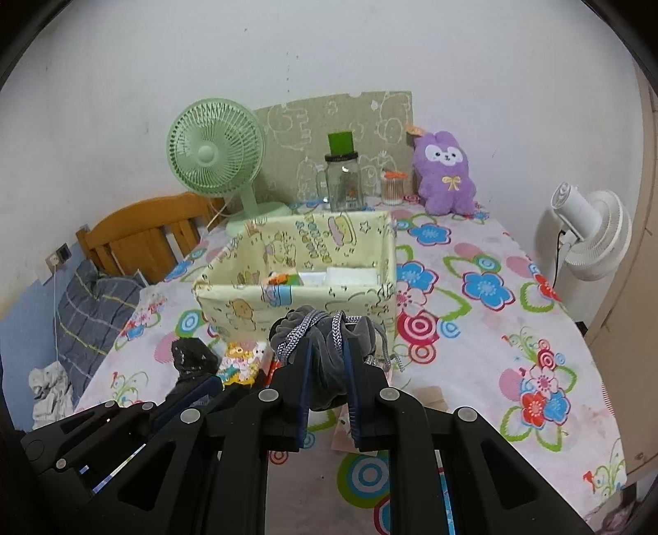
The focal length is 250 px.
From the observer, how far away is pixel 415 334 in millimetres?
263

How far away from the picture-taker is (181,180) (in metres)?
0.452

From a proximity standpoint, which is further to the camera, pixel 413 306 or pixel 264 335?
pixel 413 306

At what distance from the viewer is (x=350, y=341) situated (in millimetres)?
119

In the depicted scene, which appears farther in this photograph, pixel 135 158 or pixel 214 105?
pixel 135 158

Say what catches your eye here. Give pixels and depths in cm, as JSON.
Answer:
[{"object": "pale yellow cartoon-print fabric basket", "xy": [230, 305], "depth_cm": 22.0}, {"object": "flowered tablecloth", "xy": [485, 329], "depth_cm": 24.6}, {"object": "grey velvet drawstring pouch", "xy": [329, 342], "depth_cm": 12.5}]

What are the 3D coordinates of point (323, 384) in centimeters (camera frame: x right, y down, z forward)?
(-0.2, 5.2, 12.3)

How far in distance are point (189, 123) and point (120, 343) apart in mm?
418

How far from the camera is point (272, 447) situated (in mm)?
66

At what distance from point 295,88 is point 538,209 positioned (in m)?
0.787

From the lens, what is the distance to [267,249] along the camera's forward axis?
35.8cm

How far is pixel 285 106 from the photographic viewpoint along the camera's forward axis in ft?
1.710

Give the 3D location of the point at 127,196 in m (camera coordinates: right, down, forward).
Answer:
(-0.753, -0.324, 0.695)

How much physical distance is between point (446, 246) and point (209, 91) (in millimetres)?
702

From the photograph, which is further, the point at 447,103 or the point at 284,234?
the point at 447,103

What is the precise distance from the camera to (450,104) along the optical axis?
0.460 m

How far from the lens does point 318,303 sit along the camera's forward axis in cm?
20.2

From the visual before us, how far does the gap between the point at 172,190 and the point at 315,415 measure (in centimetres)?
80.5
